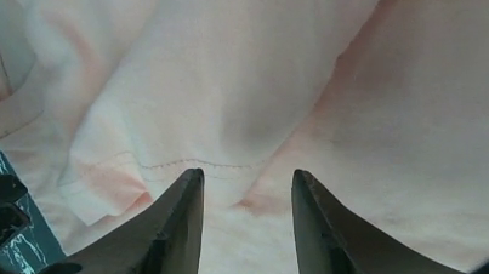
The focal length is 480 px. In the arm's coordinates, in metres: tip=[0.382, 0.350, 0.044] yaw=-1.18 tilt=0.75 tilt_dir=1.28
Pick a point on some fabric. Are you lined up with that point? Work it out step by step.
Fabric: at (384, 9)
Where the gripper would land if lowered straight down: (296, 145)
Error right in the picture ≈ 0.028 m
Error up in the picture ≈ 0.052 m
Picture right, in the arm's axes = (cos(yaw), sin(yaw)) = (cos(-1.18), sin(-1.18)) = (0.381, -0.925)
Picture up, in the arm's axes = (-sin(yaw), cos(yaw)) = (0.925, 0.381)
Move = error right * picture right + error up * picture up = 0.028 * (0.381, -0.925) + 0.052 * (0.925, 0.381) = (0.059, -0.006) m
Target = tip + move = (0.382, 0.350) + (0.059, -0.006) = (0.441, 0.344) m
Length of the move = sqrt(0.059^2 + (-0.006)^2) = 0.059 m
Lined up (within 0.02 m)? 0.059 >= 0.02, so no
